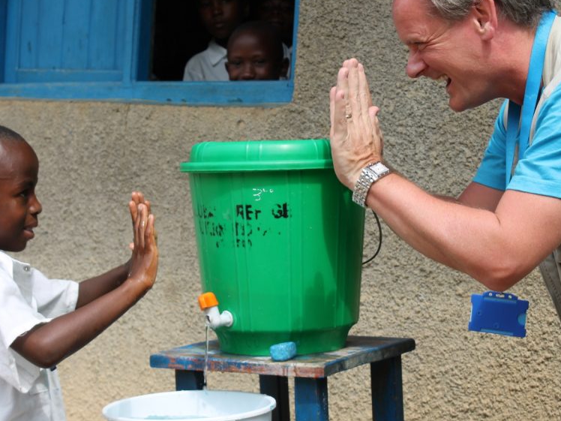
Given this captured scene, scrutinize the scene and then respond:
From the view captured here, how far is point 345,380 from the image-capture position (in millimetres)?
3489

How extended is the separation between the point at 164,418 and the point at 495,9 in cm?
116

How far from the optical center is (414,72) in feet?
7.36

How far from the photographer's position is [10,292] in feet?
7.38

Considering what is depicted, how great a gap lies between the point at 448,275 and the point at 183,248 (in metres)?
1.07

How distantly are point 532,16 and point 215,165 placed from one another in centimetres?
76

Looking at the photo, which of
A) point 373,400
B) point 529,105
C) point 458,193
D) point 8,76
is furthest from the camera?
point 8,76

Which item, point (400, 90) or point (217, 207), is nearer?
point (217, 207)

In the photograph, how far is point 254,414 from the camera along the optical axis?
2050mm

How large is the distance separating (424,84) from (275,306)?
1357 millimetres

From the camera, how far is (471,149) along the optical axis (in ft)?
10.6

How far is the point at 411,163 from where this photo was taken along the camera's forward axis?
11.0 feet

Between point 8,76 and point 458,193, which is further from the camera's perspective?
point 8,76

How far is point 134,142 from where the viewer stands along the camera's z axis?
3.95 m

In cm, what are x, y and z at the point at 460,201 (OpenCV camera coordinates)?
(44, -2, 244)

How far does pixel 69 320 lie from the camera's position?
2.22m

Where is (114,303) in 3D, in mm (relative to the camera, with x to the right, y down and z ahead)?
(-375, 210, 2234)

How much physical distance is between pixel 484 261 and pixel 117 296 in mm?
823

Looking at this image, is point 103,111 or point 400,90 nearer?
point 400,90

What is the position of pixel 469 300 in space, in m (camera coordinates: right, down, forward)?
(0.61, 0.29, 3.25)

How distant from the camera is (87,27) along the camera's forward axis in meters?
4.46

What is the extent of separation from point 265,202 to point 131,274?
36 centimetres

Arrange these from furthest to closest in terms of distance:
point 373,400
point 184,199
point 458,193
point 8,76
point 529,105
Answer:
point 8,76
point 184,199
point 458,193
point 373,400
point 529,105
